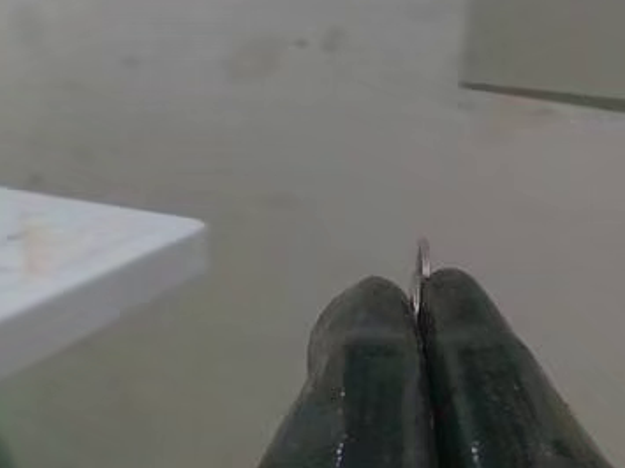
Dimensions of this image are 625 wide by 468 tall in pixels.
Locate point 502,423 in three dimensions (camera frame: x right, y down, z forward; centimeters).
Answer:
(1.7, 1.7, 6.4)

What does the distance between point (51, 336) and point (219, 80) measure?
432 millimetres

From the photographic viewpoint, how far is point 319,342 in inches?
3.21

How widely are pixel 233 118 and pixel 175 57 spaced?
0.101 metres

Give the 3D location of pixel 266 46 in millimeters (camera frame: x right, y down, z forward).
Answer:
(-51, -209, 814)

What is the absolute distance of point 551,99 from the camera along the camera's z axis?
2.215ft

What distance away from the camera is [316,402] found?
69 mm

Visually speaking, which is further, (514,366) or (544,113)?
(544,113)

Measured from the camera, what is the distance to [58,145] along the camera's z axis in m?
0.963

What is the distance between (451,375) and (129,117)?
0.881 m

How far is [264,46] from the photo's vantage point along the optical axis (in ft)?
2.675

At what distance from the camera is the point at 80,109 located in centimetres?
93.3

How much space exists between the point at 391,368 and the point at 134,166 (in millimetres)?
886

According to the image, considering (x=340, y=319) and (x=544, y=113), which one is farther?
(x=544, y=113)

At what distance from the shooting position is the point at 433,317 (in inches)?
3.26

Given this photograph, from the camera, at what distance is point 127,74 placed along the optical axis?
89.0 centimetres

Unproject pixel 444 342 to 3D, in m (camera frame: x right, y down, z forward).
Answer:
(0.014, 0.012, 0.076)

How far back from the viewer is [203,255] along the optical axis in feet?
2.115
